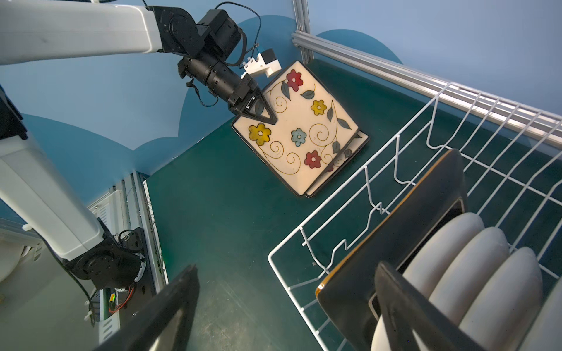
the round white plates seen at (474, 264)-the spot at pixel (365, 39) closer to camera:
round white plates seen at (474, 264)
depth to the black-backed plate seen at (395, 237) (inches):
7.0
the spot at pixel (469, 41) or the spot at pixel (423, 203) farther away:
spot at pixel (469, 41)
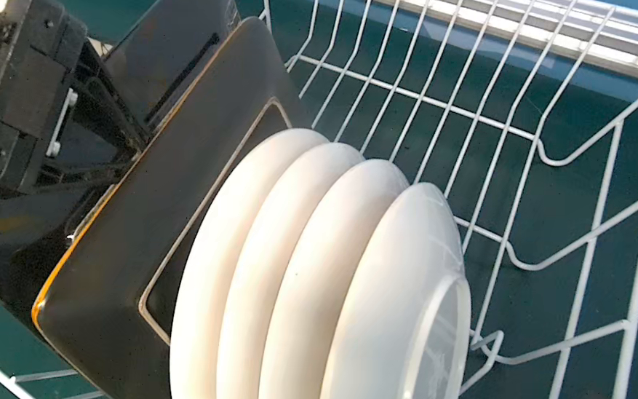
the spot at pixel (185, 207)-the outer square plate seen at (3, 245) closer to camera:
outer square plate seen at (3, 245)
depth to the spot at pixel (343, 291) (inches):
9.3
